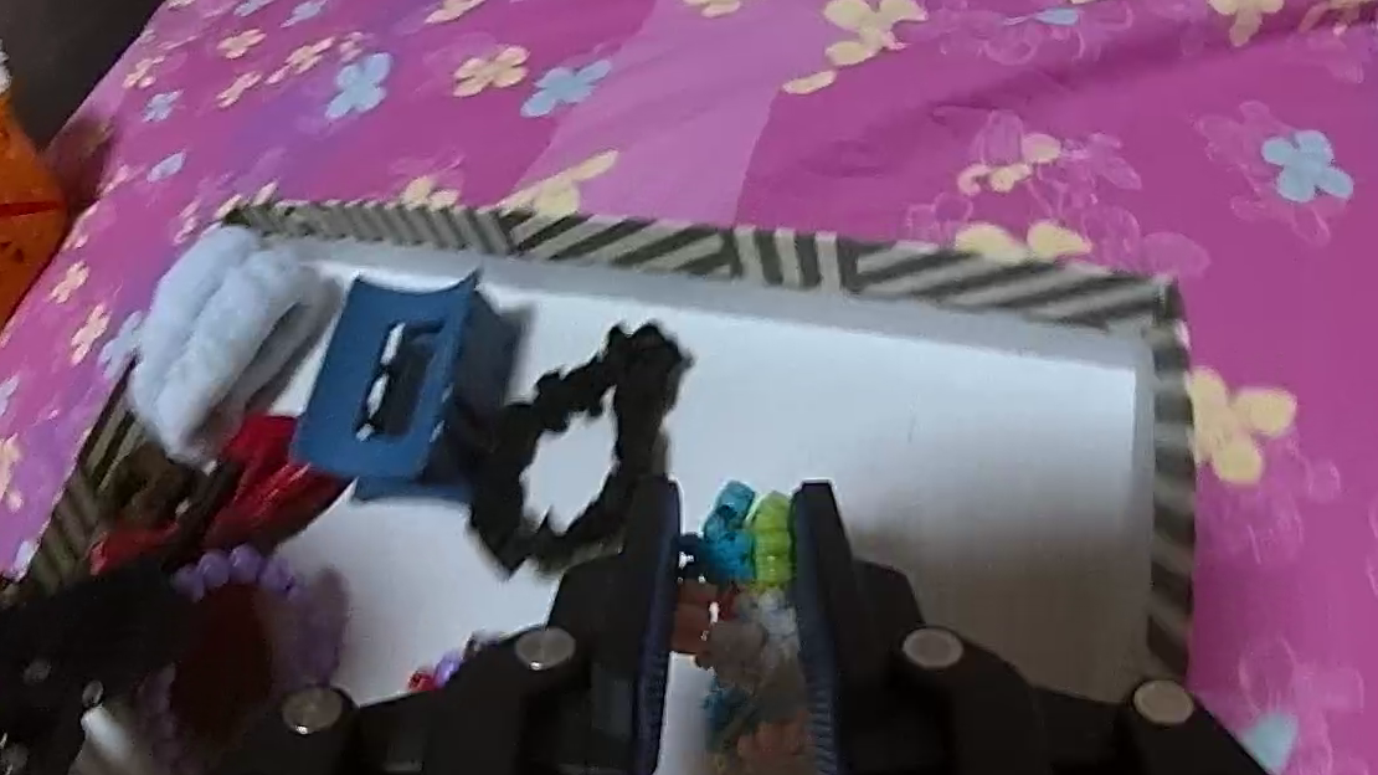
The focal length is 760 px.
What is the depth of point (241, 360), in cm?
22.2
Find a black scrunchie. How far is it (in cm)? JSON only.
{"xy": [636, 369], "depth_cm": 19.7}
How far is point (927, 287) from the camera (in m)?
0.178
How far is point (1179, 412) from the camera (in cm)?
13.5
